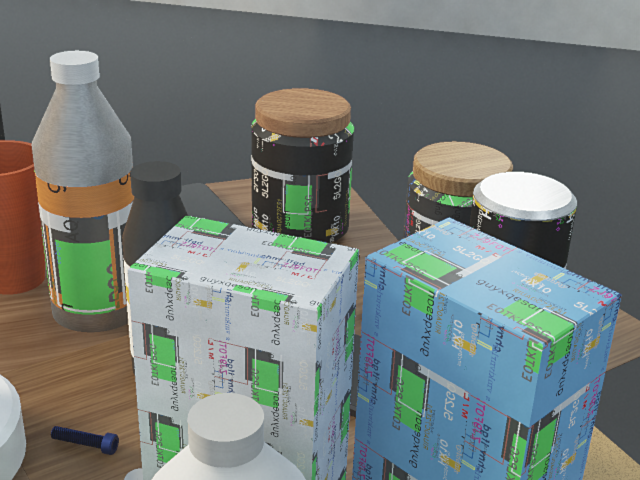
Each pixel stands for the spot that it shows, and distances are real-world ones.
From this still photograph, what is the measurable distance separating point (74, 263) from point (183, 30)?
3.452m

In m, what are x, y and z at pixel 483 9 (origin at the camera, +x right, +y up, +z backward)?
(0.688, 0.969, -3.983)

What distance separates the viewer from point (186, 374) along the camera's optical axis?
43.9 cm

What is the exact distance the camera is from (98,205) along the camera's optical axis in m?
0.627

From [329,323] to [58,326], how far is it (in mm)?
320

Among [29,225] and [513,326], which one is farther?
[29,225]

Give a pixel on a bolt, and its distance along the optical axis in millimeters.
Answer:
(87,439), 557 millimeters

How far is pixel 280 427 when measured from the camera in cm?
43.4

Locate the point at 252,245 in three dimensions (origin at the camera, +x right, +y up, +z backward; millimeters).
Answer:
(-32, -3, -445)

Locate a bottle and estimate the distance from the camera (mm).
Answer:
[83, 197], 621 mm

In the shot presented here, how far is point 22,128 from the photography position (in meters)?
2.952

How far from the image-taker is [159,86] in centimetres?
333.3

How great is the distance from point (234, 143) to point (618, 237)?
1166 millimetres

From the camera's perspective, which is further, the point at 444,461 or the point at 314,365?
the point at 444,461

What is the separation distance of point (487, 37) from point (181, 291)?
3.769 metres

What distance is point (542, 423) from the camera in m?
0.405

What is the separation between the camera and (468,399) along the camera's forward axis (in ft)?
1.371

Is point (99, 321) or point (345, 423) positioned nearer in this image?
point (345, 423)

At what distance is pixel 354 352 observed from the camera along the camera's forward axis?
2.112ft
